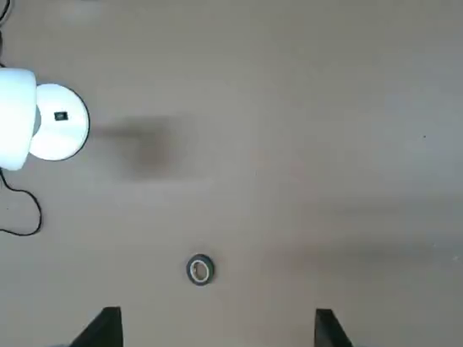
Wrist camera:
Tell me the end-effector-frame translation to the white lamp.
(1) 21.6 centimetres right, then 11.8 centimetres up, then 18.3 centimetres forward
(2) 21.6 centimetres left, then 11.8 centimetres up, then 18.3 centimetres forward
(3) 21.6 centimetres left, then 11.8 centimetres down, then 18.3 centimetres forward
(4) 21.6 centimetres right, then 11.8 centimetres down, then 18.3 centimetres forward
2

